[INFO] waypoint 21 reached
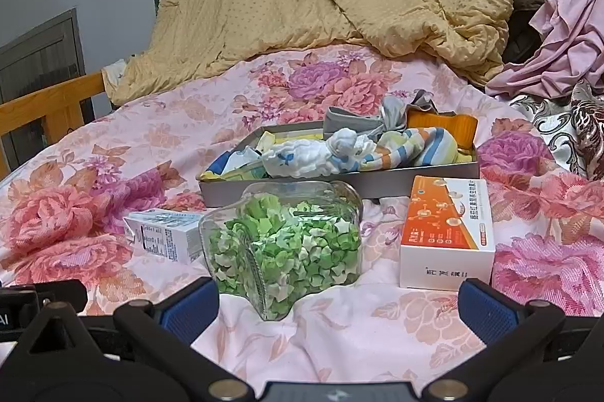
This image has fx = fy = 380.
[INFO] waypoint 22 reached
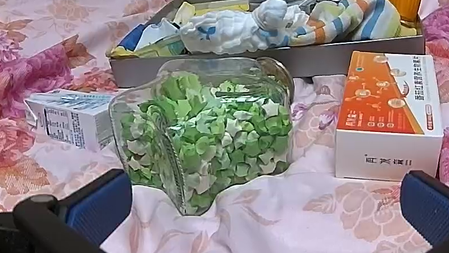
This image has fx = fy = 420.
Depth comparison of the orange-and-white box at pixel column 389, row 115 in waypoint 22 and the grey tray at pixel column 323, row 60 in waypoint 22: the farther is the grey tray.
